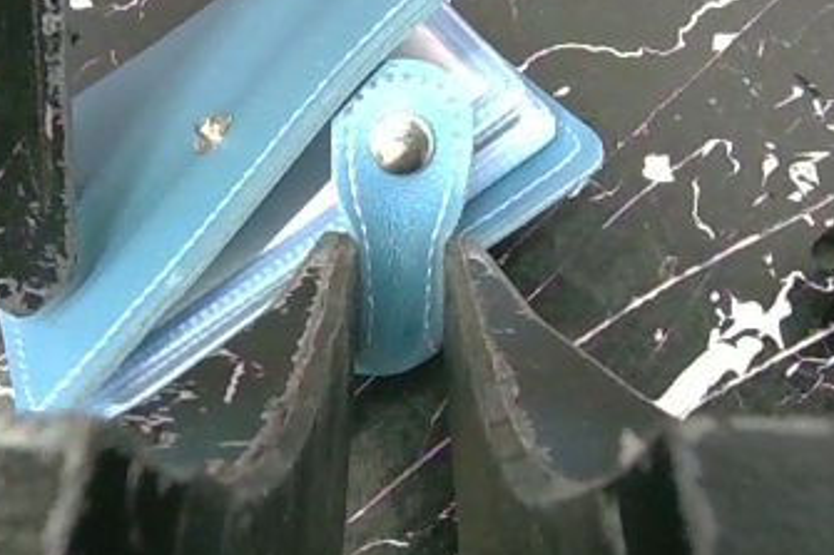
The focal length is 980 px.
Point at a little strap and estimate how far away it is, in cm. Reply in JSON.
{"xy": [399, 210], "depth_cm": 14.6}
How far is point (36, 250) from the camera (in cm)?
15.1
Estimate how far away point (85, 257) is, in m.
0.162
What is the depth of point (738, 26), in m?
0.220
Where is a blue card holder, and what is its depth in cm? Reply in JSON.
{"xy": [222, 148], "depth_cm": 15.3}
